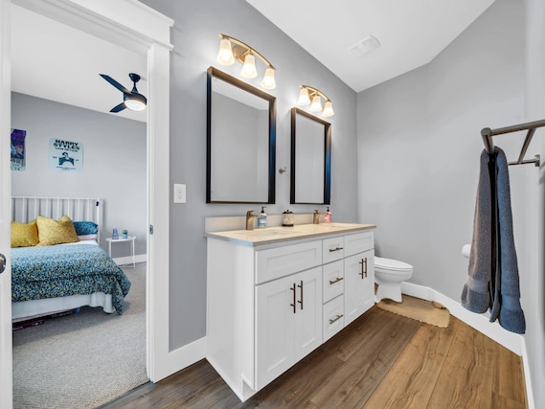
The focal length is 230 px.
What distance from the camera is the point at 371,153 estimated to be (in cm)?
293

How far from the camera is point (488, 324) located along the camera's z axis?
1.82 meters

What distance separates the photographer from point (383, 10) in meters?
1.83

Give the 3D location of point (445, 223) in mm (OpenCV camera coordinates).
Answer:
(1676, 188, 2268)

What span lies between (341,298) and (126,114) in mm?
4082

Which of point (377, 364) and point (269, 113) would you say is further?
point (269, 113)

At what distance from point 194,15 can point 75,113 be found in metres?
3.08

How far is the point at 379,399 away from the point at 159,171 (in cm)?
172

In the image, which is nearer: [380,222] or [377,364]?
[377,364]

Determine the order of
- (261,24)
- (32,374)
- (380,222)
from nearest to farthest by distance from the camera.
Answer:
(32,374)
(261,24)
(380,222)

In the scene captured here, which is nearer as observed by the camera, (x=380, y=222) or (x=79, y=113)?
(x=380, y=222)

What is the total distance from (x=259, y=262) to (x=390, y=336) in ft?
4.51

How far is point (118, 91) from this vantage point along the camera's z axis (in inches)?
115

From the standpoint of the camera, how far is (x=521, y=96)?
1.69m

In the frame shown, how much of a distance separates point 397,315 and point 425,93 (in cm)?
230

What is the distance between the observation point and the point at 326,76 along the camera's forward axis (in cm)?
255

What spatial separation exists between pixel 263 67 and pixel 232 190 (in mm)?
1051

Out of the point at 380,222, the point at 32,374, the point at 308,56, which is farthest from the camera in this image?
the point at 380,222

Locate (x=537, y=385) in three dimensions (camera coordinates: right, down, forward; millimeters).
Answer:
(1139, 780, 1018)

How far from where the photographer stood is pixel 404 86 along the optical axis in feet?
8.71

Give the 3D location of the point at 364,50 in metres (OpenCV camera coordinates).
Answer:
(0.90, -1.51, 2.28)

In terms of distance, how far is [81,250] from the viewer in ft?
7.42

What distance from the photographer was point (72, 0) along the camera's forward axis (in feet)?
3.34
